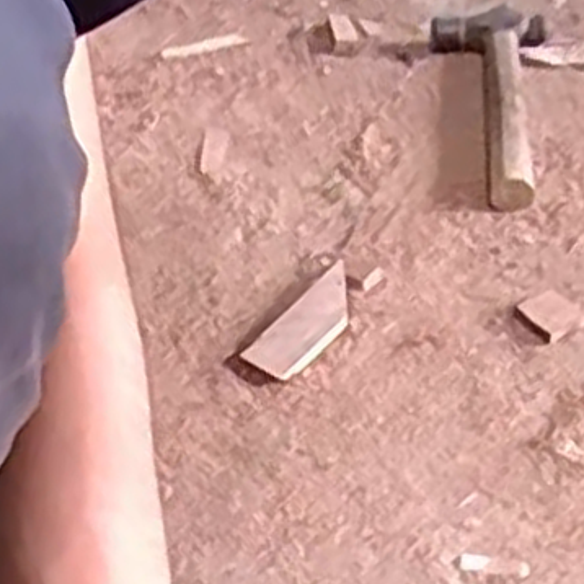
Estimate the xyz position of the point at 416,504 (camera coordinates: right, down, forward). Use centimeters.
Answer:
(6.9, 11.8, 64.8)

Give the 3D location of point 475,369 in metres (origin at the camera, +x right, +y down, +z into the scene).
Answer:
(0.112, 0.048, 0.729)

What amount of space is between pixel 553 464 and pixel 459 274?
0.177 meters

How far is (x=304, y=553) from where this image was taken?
0.623 m

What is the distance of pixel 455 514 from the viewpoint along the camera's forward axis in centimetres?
64.1

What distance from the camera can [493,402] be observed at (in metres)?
0.707

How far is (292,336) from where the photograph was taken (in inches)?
29.42

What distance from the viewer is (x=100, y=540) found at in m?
0.366

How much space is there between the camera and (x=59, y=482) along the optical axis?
367mm

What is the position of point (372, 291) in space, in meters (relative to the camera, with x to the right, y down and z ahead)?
(0.054, 0.001, 0.802)

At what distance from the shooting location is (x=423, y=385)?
0.720 meters

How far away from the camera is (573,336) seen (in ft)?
2.456

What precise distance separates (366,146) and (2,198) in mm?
738

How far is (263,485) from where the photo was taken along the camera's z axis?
667mm

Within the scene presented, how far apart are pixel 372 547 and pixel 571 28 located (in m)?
0.601
